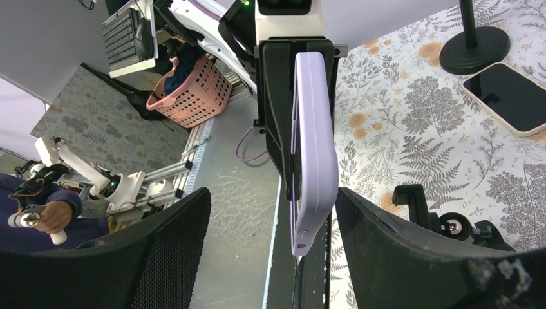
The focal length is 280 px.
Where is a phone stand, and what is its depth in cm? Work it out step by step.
Position in the image: (476, 48)
Edge pixels: (456, 35), (506, 53)
Size in pixels = √((506 - 456)² + (53 - 35)²) = 53 px
Real size ≈ 10.2 cm
Distance from the camera = focal length · real size / size in pixels = 280 · 10.2 / 53 = 53.9 cm
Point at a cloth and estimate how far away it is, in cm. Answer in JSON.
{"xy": [14, 243], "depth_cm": 80.6}
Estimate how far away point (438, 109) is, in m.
0.53
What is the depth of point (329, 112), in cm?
10.6
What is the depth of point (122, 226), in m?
1.06
